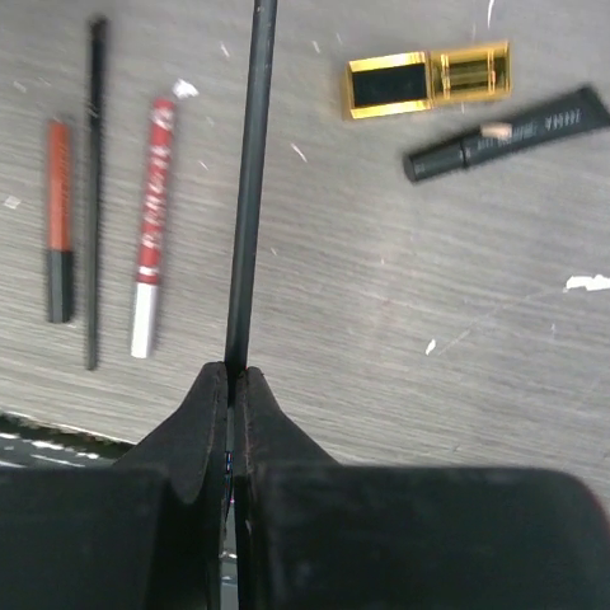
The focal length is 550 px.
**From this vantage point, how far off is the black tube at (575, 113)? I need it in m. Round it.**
0.26m.

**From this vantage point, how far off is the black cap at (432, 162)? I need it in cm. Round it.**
26cm.

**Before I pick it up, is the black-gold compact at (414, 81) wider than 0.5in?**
Yes.

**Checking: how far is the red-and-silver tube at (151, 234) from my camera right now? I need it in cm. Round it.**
28cm.

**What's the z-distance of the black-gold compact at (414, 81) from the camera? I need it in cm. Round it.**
25cm.

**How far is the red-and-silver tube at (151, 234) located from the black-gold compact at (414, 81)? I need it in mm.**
144mm.

